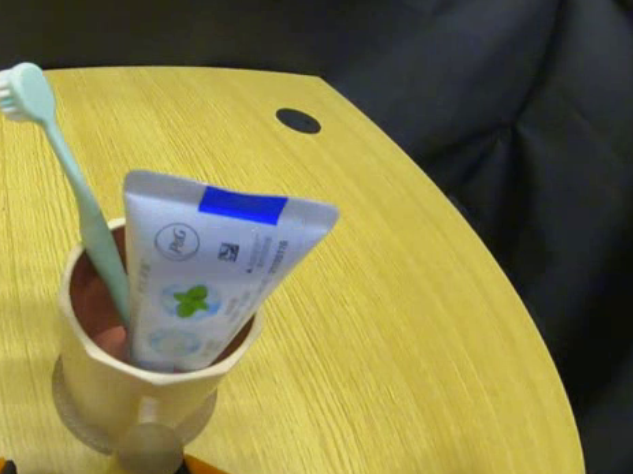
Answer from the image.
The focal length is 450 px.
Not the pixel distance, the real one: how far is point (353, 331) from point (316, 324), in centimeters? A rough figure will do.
about 3 cm
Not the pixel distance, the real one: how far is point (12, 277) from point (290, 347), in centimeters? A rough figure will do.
about 16 cm
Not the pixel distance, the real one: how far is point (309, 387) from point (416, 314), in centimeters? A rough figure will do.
about 12 cm
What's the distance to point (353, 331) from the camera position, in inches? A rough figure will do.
about 11 in
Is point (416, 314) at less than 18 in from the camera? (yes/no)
yes
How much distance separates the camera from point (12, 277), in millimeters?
about 188 mm
